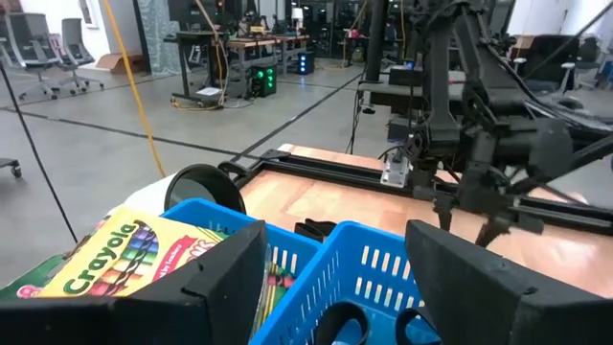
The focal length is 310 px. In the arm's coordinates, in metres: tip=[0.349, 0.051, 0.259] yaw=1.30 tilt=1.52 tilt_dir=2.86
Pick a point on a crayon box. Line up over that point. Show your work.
Crayon box: at (121, 252)
Where the gripper would land: below the image
Gap right in the image ≈ -0.111 m
Gap up in the image ≈ 0.045 m
Image right, in the arm's axes = (cos(yaw), sin(yaw)) = (cos(1.30), sin(1.30)) = (0.267, 0.964)
Image up, in the arm's axes = (-sin(yaw), cos(yaw)) = (-0.964, 0.267)
Move = gap right × image right + gap up × image up = -0.111 × (0.267, 0.964) + 0.045 × (-0.964, 0.267) = (-0.073, -0.095) m
New position = tip + move = (0.349, 0.051) + (-0.073, -0.095) = (0.276, -0.044) m
Distance to move = √((-0.073)² + (-0.095)²) = 0.120 m
Lined up to begin with (within 0.02 m)? 0.120 ≥ 0.02, so no
